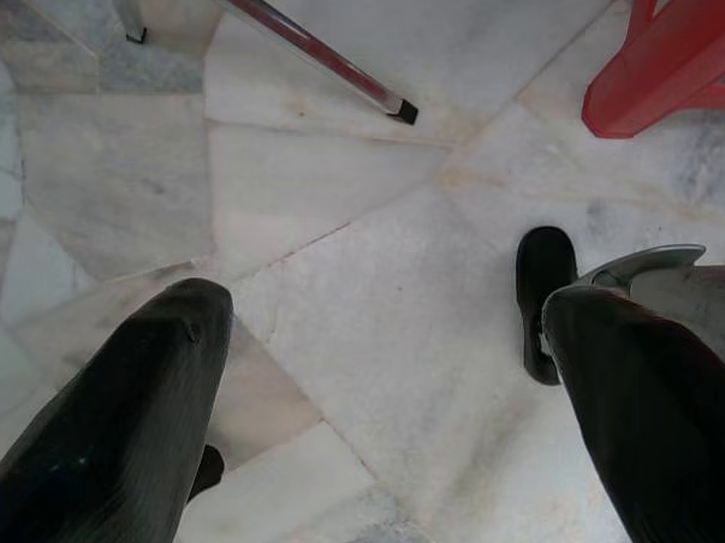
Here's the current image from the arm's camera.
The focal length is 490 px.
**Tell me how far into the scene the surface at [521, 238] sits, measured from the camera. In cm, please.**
Roughly 62.2 centimeters

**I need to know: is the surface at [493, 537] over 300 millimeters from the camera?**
Yes

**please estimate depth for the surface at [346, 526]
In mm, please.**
Roughly 669 millimeters

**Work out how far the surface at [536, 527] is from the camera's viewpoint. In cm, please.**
Roughly 63.0 centimeters

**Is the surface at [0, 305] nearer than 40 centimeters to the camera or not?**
No

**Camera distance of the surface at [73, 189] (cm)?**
Roughly 72.8 centimeters

